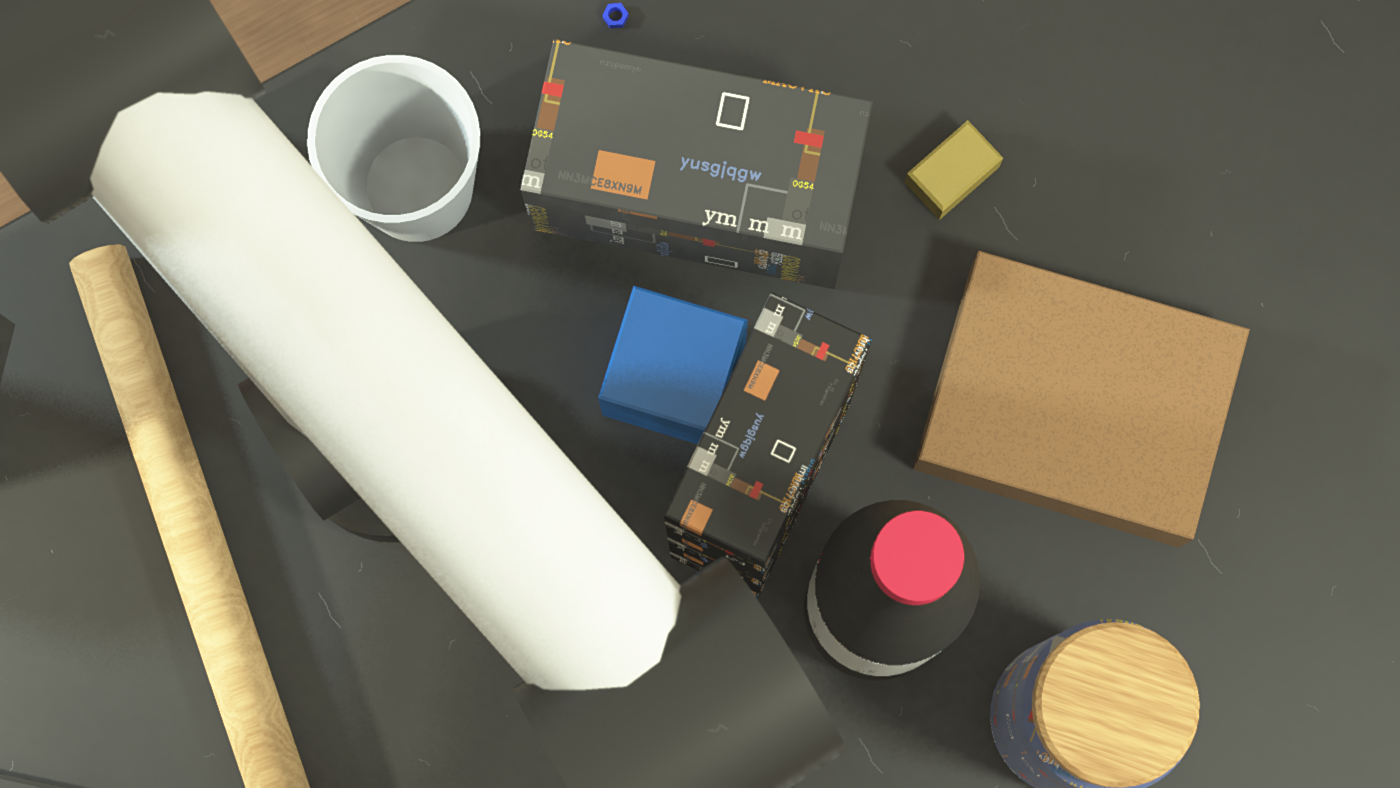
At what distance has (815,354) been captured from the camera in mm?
931

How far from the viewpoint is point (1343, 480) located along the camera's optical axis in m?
1.084

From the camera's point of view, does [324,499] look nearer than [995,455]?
Yes

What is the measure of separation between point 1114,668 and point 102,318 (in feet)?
1.465

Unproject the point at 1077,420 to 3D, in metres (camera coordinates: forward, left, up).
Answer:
(1.054, -0.156, -0.011)

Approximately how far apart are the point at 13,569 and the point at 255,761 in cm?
13.8

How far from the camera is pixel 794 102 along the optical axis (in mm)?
1035

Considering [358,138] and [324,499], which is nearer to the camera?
[324,499]

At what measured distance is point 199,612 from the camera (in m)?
1.053

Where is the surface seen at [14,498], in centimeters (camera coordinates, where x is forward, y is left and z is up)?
(108.5, 29.2, -4.4)

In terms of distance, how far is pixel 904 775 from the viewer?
1065 mm

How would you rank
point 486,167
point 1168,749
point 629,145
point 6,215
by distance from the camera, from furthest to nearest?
point 6,215 → point 486,167 → point 629,145 → point 1168,749

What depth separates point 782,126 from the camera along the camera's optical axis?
1.034m

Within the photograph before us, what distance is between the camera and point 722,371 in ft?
3.421

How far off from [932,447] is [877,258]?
0.096 m

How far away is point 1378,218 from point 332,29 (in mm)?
1005

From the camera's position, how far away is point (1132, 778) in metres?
0.928

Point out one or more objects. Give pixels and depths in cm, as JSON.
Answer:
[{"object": "box", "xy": [1082, 400], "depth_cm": 105.5}]
